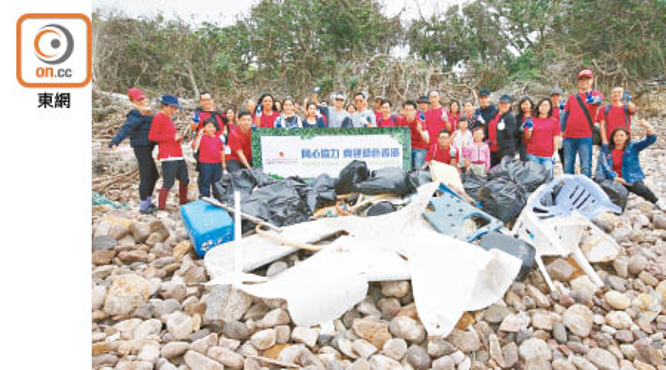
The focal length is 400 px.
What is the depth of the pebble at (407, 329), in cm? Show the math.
Opposite edges: (388, 324), (425, 337)
True size ≈ 23.0 cm
Size in the image = √((425 - 388)² + (337 - 324)²) = 39 px
Distance from the camera = focal length · true size / size in the image = 400 · 23.0 / 39 = 235.9 cm
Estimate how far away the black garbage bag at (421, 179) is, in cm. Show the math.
Opposite edges: (410, 181), (429, 172)
True size ≈ 21.2 cm
Size in the image = √((429 - 410)² + (181 - 172)²) = 21 px
Distance from the camera = focal length · true size / size in the image = 400 · 21.2 / 21 = 403.8 cm
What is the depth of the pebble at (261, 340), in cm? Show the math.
Opposite edges: (249, 339), (276, 339)
True size ≈ 15.4 cm
Size in the image = 276 - 249 = 27 px
Distance from the camera = focal length · true size / size in the image = 400 · 15.4 / 27 = 228.1 cm
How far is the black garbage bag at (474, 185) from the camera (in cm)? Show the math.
Opposite edges: (474, 174), (474, 200)
True size ≈ 27.0 cm
Size in the image = 200 - 174 = 26 px
Distance from the camera = focal length · true size / size in the image = 400 · 27.0 / 26 = 415.4 cm
